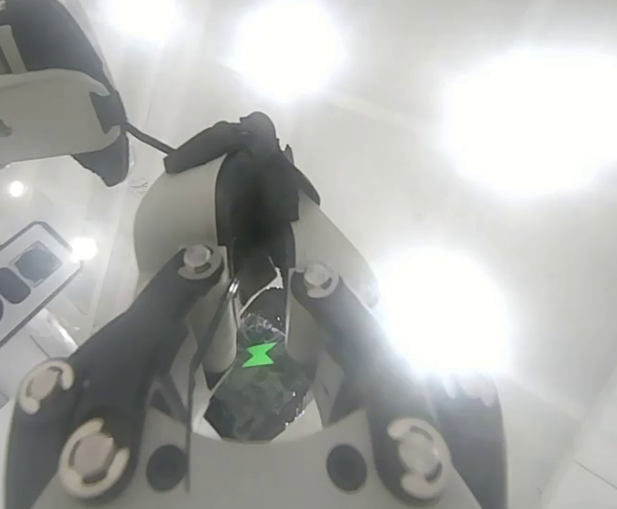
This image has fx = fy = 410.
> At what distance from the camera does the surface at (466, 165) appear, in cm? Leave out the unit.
247
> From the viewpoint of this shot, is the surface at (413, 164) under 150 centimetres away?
no
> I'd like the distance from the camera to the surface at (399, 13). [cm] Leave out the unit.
249
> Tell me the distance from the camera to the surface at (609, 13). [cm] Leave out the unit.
202
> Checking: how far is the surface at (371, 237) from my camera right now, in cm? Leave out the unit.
291
